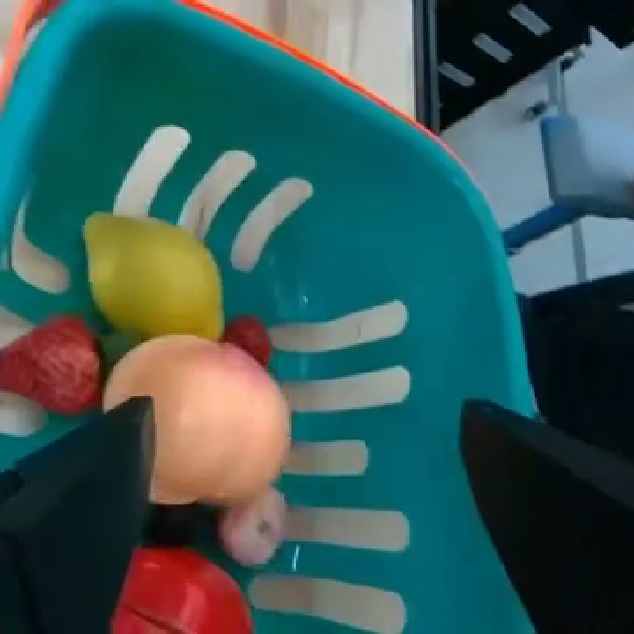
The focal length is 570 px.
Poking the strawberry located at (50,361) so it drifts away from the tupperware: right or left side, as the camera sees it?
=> right
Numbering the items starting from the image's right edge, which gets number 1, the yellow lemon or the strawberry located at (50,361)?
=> the yellow lemon
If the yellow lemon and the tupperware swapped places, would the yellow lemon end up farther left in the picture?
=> no
